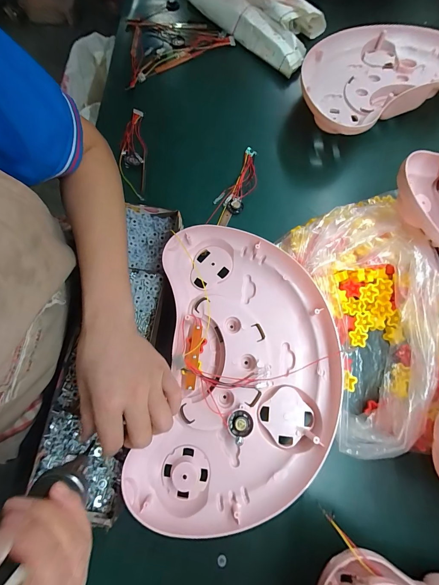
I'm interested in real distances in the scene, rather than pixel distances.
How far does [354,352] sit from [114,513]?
34.9 cm

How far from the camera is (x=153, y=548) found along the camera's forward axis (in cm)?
35.0

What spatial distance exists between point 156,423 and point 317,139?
21.38 inches

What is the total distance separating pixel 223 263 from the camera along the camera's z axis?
1.268 feet

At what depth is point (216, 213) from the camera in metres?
0.458

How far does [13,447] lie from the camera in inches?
14.11

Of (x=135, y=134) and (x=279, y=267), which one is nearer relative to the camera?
(x=279, y=267)

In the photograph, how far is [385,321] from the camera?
0.403 meters

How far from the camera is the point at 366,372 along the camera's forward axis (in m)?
0.398

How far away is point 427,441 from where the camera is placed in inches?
13.98

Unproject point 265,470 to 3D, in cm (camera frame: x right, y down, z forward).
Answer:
(5.1, 19.9, 32.7)

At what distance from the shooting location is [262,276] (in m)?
0.387

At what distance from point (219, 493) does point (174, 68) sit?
70.7 cm

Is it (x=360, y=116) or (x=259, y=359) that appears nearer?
(x=259, y=359)

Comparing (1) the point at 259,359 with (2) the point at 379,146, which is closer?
(1) the point at 259,359

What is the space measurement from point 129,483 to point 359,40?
80.3 centimetres

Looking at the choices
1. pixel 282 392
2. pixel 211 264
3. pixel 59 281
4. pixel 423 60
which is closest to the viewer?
pixel 59 281

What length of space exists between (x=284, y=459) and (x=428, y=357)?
19.9 cm

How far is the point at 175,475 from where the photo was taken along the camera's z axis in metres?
0.316

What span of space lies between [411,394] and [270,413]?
159 millimetres

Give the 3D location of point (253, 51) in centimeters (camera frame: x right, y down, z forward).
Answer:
(6.7, -48.2, 52.8)

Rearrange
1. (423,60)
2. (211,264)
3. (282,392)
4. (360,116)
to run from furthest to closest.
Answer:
(423,60), (360,116), (211,264), (282,392)

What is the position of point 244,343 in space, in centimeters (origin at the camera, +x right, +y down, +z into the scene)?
(3.1, 6.3, 36.1)
